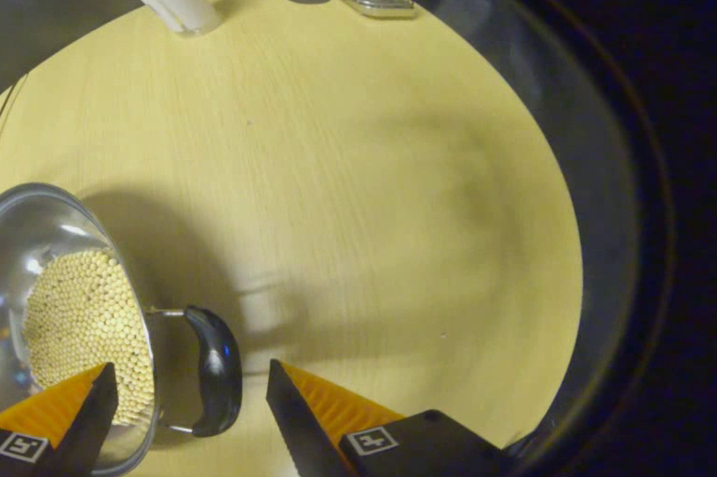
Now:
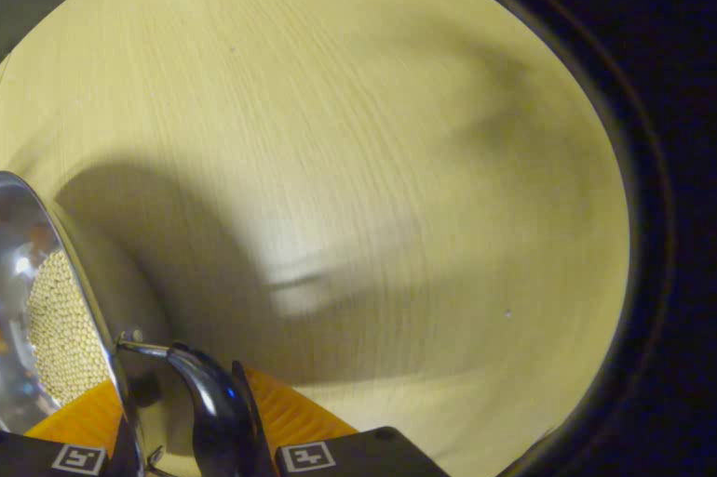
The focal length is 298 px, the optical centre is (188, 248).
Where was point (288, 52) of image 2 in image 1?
[293, 133]
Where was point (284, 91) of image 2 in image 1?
[285, 165]
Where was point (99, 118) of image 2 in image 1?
[125, 162]
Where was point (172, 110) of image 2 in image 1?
[194, 167]
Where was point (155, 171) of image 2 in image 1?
[172, 216]
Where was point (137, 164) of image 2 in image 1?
[157, 207]
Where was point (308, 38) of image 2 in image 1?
[311, 123]
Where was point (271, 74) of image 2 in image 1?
[277, 150]
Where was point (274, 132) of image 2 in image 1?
[273, 197]
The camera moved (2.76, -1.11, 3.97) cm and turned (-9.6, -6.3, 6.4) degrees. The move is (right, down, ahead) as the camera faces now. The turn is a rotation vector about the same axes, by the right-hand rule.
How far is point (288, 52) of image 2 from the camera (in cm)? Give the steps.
Same point in image 1: (293, 133)
Lens distortion: too large to triangulate
Depth by eye ≈ 12.0 cm
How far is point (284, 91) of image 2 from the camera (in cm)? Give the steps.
Same point in image 1: (285, 165)
Lens distortion: too large to triangulate
Depth by eye ≈ 12.6 cm
